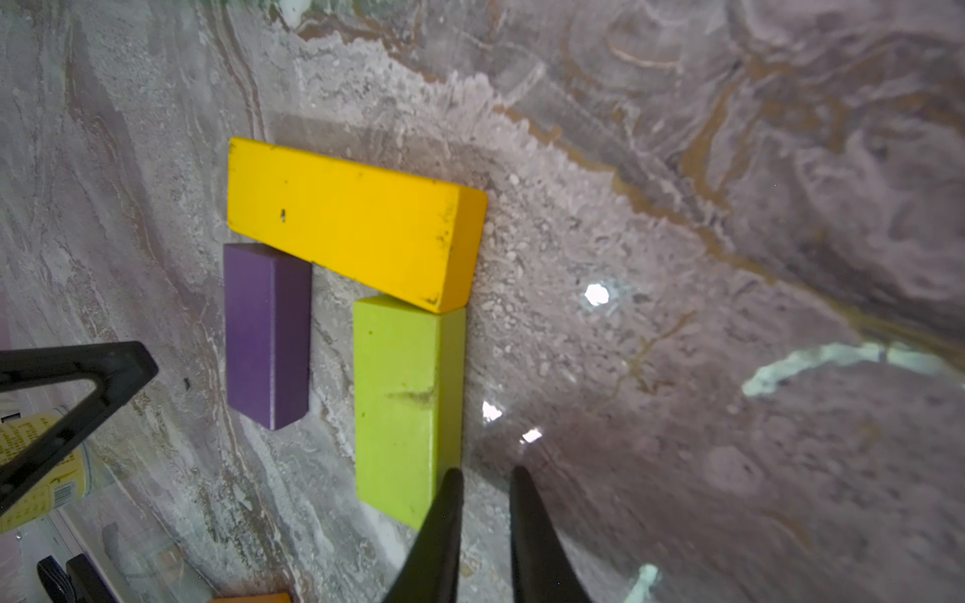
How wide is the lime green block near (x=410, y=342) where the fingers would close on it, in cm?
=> 3.2
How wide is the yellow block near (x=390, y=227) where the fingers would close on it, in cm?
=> 2.9
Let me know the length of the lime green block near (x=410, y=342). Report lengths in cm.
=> 6.1
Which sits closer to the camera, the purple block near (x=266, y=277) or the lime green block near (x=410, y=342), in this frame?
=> lime green block
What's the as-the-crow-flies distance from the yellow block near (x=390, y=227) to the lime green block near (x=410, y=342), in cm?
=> 2.8
